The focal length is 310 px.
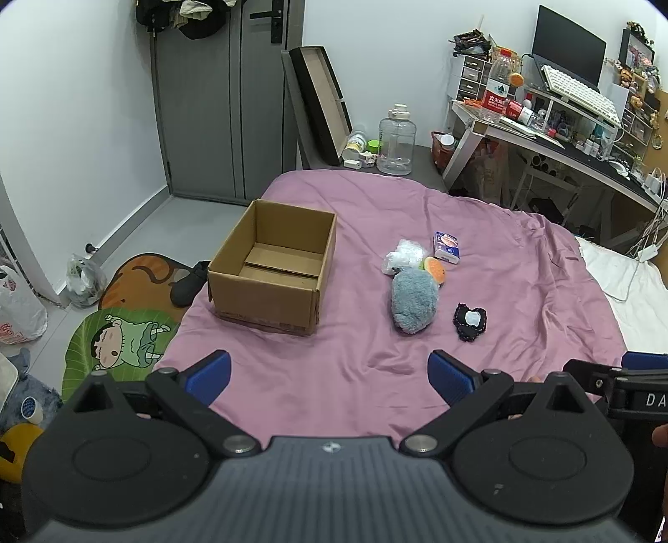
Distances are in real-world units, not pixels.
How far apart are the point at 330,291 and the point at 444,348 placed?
203 millimetres

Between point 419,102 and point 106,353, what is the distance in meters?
1.46

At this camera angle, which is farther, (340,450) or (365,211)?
(365,211)

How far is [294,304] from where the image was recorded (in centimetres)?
39.6

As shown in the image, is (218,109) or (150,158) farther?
(150,158)

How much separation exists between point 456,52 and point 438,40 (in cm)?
9.3

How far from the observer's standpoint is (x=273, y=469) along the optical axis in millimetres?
52

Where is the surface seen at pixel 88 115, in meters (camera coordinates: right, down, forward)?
(-0.967, -0.653, 0.822)

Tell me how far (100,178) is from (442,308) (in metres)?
1.37

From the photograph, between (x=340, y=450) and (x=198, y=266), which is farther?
(x=198, y=266)

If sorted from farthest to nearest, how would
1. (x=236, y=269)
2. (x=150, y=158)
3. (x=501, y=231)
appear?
(x=150, y=158) > (x=501, y=231) > (x=236, y=269)

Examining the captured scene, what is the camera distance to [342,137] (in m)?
1.04

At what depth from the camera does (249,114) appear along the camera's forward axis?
3.946 feet

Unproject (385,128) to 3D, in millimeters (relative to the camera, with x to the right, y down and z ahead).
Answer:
(163, -455, 856)

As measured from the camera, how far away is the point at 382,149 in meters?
0.91

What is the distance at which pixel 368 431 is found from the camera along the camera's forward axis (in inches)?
13.62

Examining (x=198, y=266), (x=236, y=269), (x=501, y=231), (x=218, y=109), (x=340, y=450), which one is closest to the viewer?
(x=340, y=450)

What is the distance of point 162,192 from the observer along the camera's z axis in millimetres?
1476

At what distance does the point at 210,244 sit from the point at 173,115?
70.9 cm

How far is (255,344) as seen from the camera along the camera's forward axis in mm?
424

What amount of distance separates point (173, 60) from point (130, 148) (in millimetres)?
467

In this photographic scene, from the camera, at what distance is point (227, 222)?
1410 mm

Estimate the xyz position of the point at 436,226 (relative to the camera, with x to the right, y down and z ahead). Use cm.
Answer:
(23.3, -11.7, 66.0)
